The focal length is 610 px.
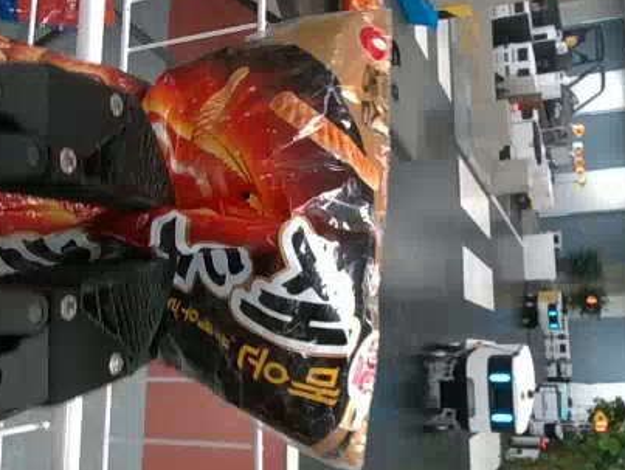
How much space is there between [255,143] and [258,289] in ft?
0.118

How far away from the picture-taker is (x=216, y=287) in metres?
0.151

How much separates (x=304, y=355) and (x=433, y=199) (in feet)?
15.226

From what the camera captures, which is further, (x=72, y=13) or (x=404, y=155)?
(x=404, y=155)

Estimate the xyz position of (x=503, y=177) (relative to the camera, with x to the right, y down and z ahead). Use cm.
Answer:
(209.1, -63.3, 653.1)

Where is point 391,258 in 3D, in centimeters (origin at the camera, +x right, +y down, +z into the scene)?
(49.4, 14.4, 377.3)

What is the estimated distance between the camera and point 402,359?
12.550ft

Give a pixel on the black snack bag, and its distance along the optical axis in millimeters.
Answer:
(296, 188), 149 millimeters

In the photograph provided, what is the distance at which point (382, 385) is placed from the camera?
3.513m

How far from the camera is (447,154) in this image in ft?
16.944

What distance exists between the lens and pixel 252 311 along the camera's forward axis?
148 mm

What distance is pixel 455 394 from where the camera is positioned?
13.175ft

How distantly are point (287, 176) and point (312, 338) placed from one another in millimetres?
40

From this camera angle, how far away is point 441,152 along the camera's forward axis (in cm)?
501.2

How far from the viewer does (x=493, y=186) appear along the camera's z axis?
6555mm

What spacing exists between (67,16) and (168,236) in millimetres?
226
